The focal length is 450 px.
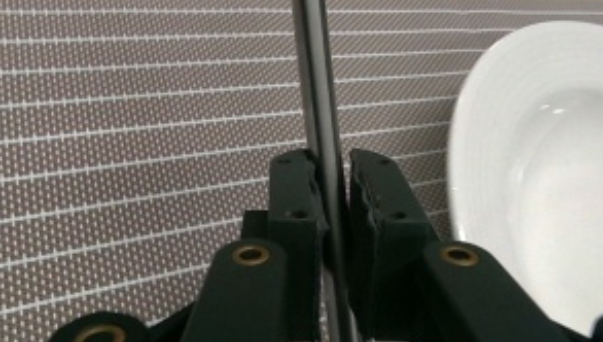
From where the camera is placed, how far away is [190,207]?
0.481 ft

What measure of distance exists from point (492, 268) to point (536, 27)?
0.506 feet

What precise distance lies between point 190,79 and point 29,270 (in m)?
0.085

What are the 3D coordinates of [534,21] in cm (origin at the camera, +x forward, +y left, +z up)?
(26.1, -13.4, 8.6)

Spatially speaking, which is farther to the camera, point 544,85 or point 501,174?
point 544,85

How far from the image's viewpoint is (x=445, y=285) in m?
0.068

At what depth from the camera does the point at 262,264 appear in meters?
0.073

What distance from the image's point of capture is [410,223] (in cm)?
8.0

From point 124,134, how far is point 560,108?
0.178 m

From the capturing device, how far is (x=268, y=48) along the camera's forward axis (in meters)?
0.188

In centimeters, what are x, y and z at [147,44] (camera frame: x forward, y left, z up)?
(17.0, 5.8, 4.7)

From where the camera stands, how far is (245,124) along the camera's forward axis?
0.168m

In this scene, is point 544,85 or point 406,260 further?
point 544,85

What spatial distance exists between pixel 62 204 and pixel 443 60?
0.176 metres

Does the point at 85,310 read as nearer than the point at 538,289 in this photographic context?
Yes

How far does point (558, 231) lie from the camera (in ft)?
0.598

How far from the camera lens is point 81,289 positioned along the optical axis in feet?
0.411

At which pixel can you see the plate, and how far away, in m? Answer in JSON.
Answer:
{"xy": [587, 178], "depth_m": 0.201}

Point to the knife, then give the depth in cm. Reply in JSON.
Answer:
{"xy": [317, 104], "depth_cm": 10.0}
